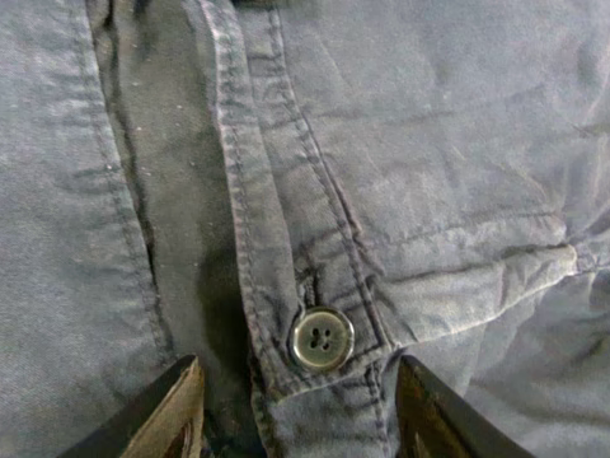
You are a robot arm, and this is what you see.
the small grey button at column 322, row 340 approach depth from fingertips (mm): 14
